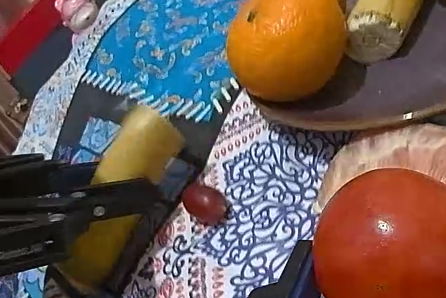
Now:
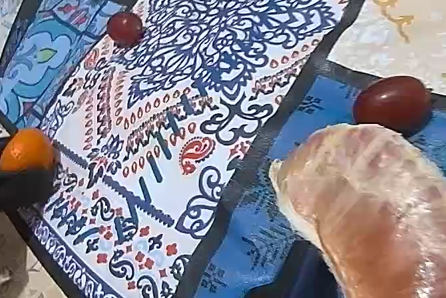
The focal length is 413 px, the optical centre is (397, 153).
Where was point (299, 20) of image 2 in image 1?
hidden
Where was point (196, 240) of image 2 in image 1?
out of view
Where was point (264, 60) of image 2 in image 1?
hidden
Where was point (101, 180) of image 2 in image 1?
out of view
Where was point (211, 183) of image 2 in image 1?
out of view
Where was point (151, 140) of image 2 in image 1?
out of view
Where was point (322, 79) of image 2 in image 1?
out of view
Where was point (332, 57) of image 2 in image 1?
out of view
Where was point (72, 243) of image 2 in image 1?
out of view
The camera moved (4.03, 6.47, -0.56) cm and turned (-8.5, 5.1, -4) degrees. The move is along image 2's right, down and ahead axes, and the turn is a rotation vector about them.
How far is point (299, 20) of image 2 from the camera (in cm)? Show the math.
In image 1: hidden, so can't triangulate
Depth ≈ 18.2 cm
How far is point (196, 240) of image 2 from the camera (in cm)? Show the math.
In image 1: out of view, so can't triangulate
Depth ≈ 13.1 cm
